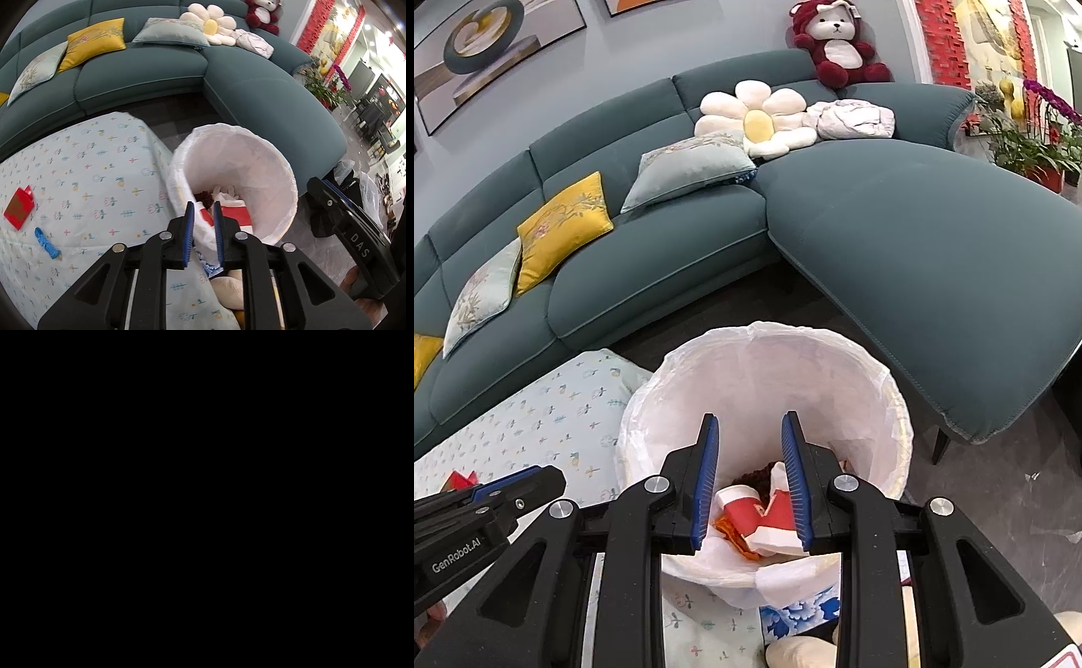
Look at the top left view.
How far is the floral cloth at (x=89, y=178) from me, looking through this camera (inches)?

about 9.0 inches

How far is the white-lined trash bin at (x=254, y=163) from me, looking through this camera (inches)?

about 14.7 inches

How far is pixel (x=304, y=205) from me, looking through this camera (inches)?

about 32.4 inches

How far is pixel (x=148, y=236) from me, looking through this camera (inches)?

about 8.1 inches

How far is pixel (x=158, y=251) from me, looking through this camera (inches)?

about 2.5 inches

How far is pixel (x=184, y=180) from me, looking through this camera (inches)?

about 9.3 inches

